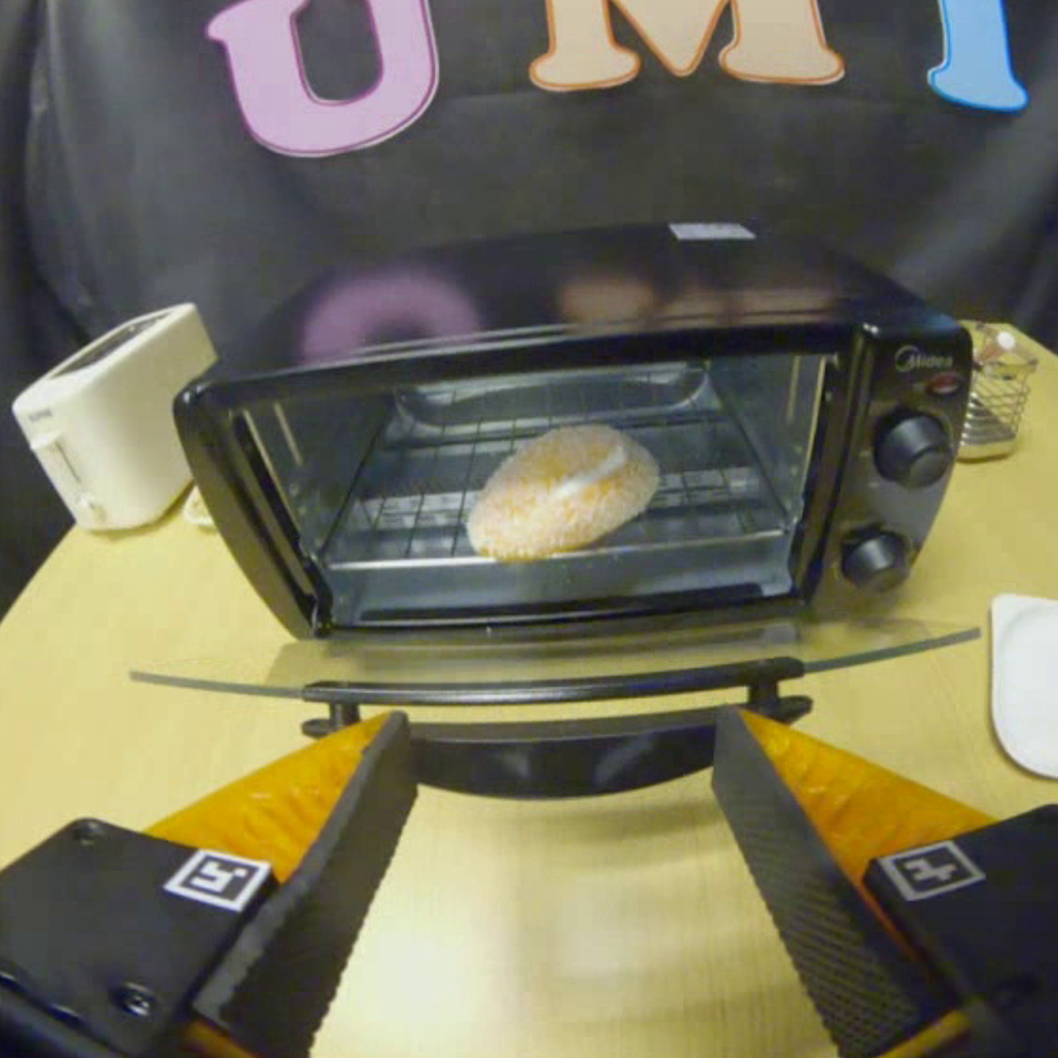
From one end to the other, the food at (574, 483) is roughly 0.093 m.
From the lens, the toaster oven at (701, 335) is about 0.217 m away.
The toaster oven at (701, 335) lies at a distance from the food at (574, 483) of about 0.093 m.
